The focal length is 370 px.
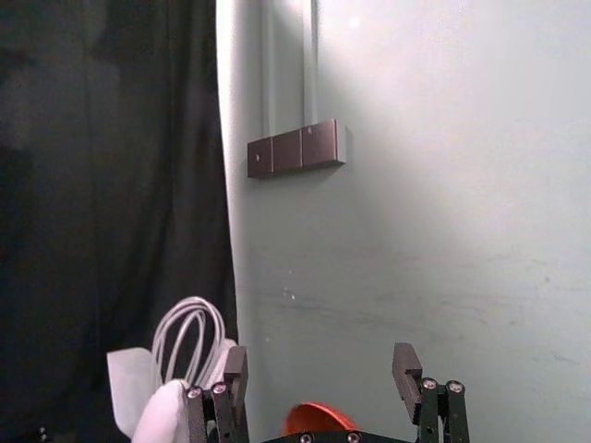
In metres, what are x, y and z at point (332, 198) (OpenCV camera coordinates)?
(0.081, -0.050, 0.782)

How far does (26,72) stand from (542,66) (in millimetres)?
918

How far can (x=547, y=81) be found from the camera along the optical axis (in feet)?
1.774

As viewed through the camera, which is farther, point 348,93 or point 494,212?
point 348,93

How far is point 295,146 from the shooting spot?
0.807 m

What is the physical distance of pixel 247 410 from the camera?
94.6 centimetres

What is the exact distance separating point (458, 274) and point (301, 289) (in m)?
0.347

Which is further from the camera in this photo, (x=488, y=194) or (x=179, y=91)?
(x=179, y=91)

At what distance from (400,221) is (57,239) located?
2.223 feet

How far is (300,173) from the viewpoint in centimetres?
83.8

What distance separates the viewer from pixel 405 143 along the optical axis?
0.681 metres

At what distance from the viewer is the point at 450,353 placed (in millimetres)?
624

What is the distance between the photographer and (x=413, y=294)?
0.667 m

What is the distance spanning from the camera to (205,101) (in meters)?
0.952

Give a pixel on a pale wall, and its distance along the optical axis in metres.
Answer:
(480, 248), 0.595 metres

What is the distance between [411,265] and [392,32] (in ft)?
1.483

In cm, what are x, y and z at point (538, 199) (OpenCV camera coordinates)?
(36.8, -3.4, 54.4)
